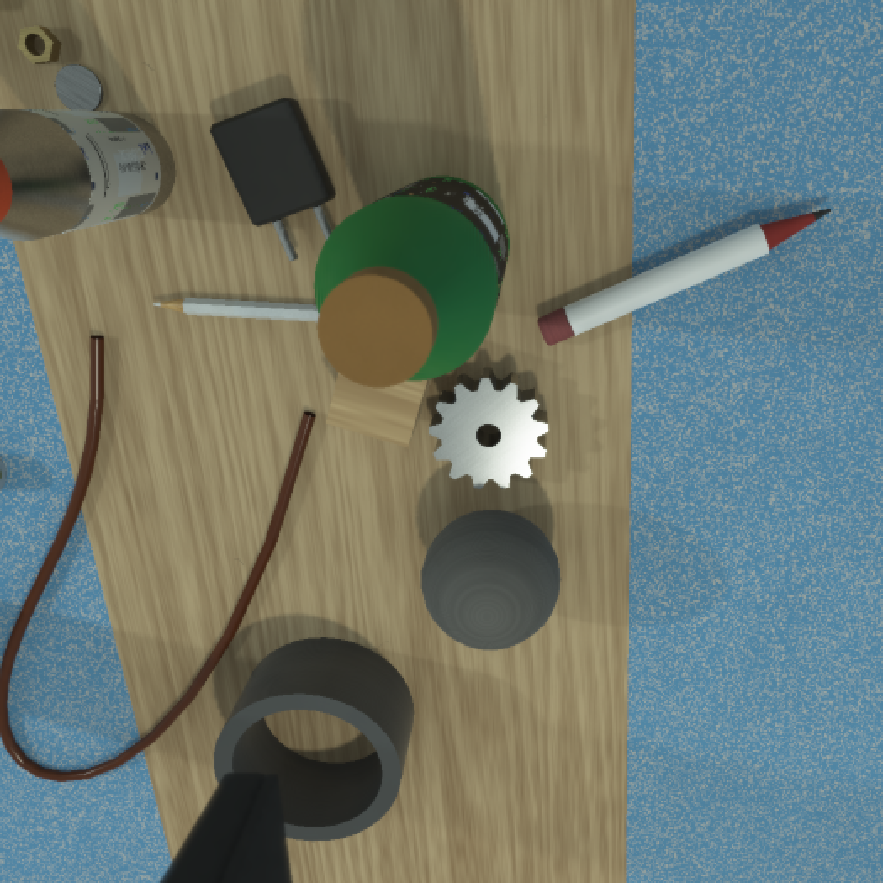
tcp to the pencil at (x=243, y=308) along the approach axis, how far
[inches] roughly 11.7 inches
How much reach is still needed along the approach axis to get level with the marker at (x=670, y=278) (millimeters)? roughly 291 millimeters
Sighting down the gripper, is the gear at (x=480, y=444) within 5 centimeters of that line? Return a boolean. false
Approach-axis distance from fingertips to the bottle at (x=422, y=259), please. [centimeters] roughly 16.1 centimeters
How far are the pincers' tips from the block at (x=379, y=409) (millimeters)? roughly 281 millimeters
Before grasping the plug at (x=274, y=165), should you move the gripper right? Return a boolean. false
